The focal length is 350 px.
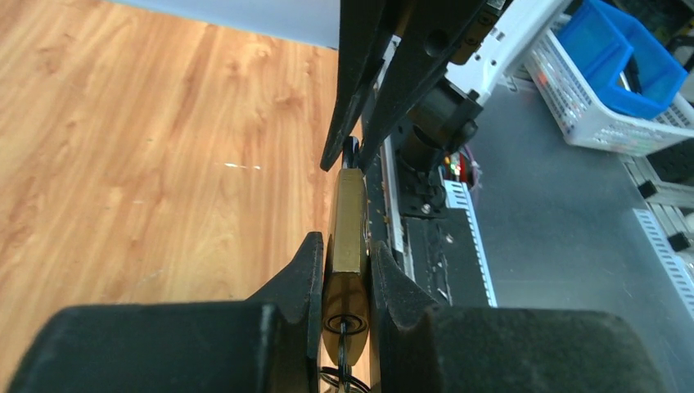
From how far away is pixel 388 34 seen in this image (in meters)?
0.132

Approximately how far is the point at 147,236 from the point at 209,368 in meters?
0.394

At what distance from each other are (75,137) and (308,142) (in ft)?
0.912

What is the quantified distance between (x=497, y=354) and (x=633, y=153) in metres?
0.861

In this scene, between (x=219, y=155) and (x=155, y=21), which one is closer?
(x=219, y=155)

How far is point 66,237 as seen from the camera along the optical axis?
0.348 metres

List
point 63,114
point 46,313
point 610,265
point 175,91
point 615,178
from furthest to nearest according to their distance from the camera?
point 615,178
point 610,265
point 175,91
point 63,114
point 46,313

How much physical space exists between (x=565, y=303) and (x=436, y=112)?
1.014 feet

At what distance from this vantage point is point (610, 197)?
62.1 cm

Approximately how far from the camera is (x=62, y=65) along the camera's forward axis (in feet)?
1.509

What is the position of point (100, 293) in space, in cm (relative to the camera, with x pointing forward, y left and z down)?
(33.0, 23.9, 8.8)

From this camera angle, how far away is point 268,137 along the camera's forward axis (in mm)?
489

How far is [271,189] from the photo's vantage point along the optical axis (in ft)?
1.457

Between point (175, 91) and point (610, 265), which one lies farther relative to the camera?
point (610, 265)

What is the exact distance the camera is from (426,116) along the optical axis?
1.407 ft

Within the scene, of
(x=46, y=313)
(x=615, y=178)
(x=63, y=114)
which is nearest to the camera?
(x=46, y=313)

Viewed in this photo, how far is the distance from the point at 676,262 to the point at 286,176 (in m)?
0.643

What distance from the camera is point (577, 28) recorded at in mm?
720

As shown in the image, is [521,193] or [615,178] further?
[615,178]

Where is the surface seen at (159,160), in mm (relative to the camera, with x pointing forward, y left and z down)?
(423, 233, -47)

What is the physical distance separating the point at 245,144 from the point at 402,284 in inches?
16.58

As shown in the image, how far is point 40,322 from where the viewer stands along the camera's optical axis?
30.6 cm

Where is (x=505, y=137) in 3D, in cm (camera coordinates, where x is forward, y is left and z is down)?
(63.2, -27.3, -11.3)
